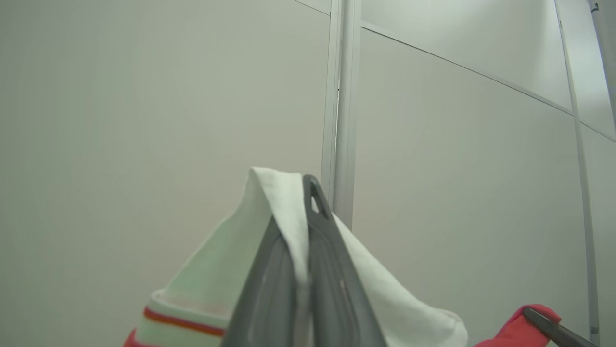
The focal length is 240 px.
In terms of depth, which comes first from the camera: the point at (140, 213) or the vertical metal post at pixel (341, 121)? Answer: point at (140, 213)
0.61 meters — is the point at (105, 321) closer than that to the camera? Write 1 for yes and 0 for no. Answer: 1
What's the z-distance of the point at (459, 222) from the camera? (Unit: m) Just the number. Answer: 0.521
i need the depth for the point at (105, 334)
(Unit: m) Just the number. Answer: 0.283
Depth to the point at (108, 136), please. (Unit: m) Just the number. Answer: 0.318
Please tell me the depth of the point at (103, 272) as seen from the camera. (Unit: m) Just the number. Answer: 0.293
